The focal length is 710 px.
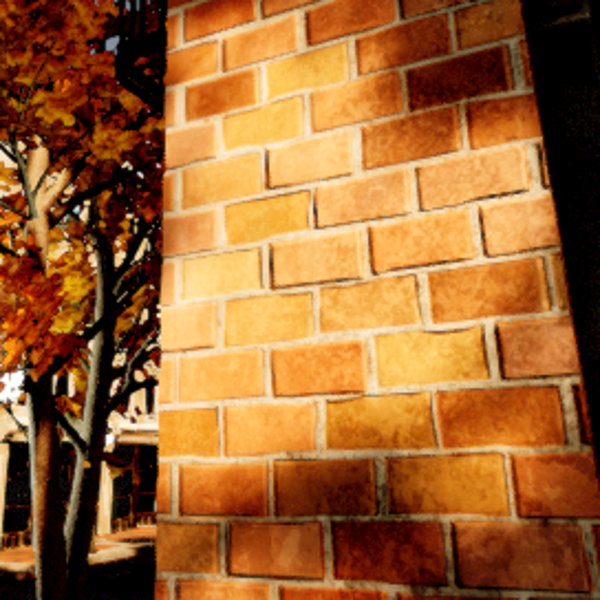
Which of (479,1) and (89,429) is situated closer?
(479,1)

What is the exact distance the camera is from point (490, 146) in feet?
4.31

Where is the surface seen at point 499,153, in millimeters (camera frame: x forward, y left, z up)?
(1304, -369, 279)

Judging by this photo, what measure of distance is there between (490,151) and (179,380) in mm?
780

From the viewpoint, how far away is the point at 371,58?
145 cm

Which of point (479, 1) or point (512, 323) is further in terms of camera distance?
point (479, 1)

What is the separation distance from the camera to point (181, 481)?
146 cm

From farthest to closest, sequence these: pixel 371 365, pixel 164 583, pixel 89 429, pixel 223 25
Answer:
pixel 89 429
pixel 223 25
pixel 164 583
pixel 371 365

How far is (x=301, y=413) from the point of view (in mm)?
1378

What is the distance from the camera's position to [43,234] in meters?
5.85

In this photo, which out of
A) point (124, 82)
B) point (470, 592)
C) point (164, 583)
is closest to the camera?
point (470, 592)

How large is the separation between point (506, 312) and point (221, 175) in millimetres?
681

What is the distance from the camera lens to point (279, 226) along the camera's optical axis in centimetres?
147

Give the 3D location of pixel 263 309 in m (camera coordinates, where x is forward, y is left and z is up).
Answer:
(1.45, 0.08, -0.01)

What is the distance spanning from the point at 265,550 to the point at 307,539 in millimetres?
88

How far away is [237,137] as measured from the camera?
5.10 ft

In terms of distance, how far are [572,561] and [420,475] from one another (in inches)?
10.2

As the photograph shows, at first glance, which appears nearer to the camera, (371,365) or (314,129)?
(371,365)

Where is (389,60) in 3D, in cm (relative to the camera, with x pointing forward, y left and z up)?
(143, -18, 50)

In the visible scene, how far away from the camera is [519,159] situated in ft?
4.22

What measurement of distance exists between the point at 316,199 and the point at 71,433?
550 cm

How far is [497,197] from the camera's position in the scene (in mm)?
1292

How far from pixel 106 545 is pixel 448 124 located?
22.6 m
